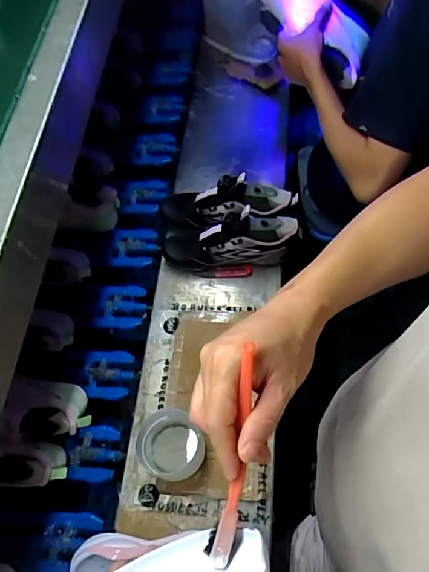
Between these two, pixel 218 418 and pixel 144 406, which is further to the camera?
pixel 144 406

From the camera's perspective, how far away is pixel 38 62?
53.7 centimetres

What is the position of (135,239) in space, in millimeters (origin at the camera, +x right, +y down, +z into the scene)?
(-160, -87, 910)

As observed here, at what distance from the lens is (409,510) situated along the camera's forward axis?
0.27 meters

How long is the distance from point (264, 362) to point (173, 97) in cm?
99.3

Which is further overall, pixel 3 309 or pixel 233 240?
pixel 233 240

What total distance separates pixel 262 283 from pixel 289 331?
49.0 centimetres

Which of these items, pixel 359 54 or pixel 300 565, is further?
pixel 359 54

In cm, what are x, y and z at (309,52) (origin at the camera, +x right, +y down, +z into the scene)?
(17.5, -41.1, 81.3)

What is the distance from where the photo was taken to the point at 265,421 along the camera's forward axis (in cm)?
28.4

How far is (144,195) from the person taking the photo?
0.96 m

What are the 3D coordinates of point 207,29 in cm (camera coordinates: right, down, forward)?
(-1.1, -62.2, 114.4)

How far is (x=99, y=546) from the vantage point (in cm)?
51.1

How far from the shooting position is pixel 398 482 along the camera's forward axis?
29.0 centimetres

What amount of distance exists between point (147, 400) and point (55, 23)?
530 mm

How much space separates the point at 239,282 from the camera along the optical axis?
0.80 meters

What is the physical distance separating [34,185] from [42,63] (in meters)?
0.30

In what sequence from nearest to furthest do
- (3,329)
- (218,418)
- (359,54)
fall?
(218,418)
(3,329)
(359,54)

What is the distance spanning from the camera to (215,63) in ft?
3.70

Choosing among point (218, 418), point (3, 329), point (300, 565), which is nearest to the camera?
point (218, 418)

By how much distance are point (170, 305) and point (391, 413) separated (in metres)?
0.52

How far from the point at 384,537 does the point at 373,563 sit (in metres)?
0.03

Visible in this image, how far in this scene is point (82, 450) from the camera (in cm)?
68.9
